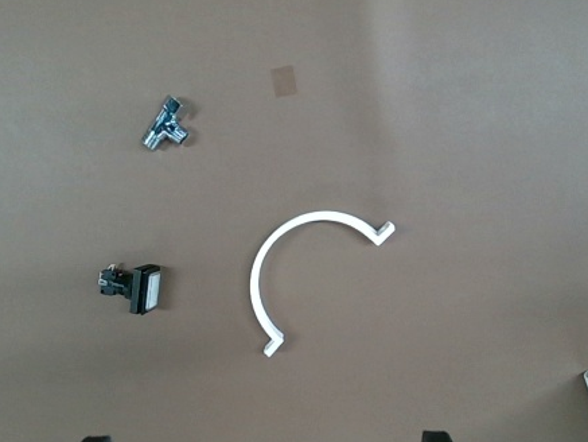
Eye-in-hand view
The depth of the surface at (x=483, y=150) is 56 centimeters.
The surface at (x=444, y=429) is at a depth of 60 centimeters.
From the lens, the surface at (x=276, y=262) is about 58 centimeters away.
In this image, the depth of the surface at (x=423, y=22) is roughly 55 centimeters.
The depth of the surface at (x=175, y=124) is 55 centimeters.
